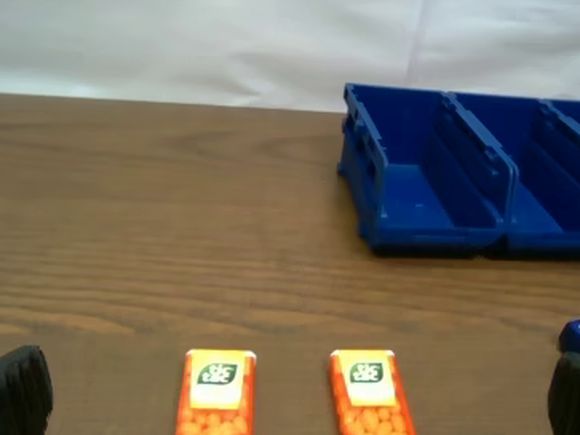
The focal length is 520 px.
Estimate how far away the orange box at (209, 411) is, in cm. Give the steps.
Actual span ~ 3.7 cm
Edge pixels: (179, 410), (253, 413)
Span in the image = sqrt((253 - 179)**2 + (413 - 410)**2) = 74 px
Distance = focal length * actual span / span in the image = 520 * 3.7 / 74 = 26.0 cm
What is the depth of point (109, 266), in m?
0.360
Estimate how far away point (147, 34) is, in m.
0.562
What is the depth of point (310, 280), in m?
0.367
